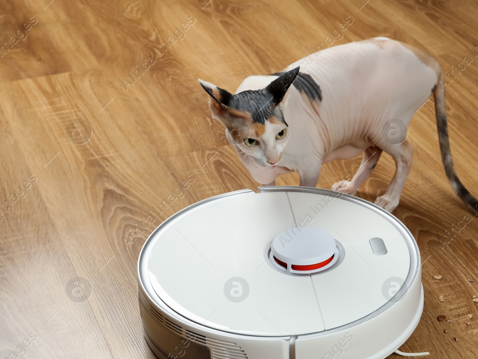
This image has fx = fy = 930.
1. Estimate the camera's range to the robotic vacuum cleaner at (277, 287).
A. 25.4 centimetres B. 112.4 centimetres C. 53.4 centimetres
B
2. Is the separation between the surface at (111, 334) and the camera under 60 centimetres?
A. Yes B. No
B
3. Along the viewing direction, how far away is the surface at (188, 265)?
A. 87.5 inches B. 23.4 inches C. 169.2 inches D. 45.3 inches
D
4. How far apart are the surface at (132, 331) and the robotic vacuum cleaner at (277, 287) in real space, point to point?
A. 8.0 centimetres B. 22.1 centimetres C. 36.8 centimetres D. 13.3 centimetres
B
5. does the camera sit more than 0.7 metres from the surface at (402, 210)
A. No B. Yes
B
